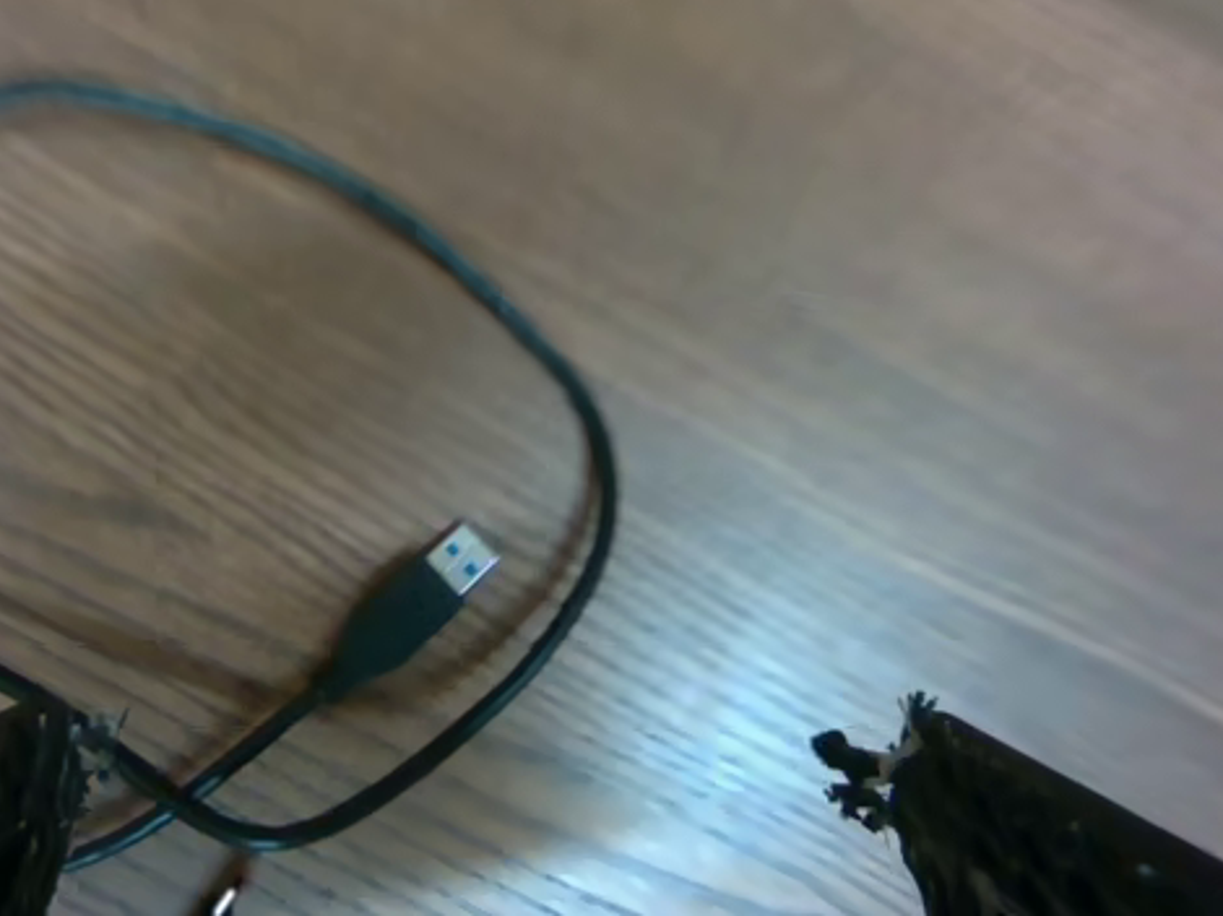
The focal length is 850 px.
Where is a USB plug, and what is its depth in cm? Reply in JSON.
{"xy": [417, 599], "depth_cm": 19.5}
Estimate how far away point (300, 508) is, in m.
0.197
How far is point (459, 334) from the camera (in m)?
0.207
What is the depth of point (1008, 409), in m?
0.216
